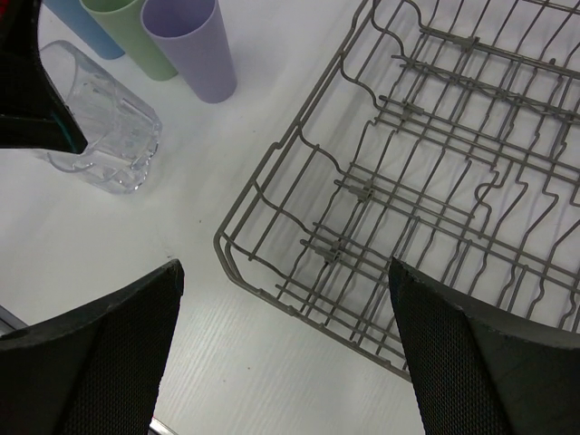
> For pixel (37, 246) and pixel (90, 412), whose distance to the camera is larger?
Pixel (37, 246)
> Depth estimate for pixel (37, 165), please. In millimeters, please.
495mm
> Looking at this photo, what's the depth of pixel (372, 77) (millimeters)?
467mm
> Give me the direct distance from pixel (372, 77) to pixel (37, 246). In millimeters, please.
489mm
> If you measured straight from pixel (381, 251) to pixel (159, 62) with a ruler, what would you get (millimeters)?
384mm
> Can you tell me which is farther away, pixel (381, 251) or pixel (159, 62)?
Pixel (159, 62)
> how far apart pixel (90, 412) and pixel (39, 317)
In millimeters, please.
432mm
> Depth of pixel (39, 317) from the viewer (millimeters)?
422mm
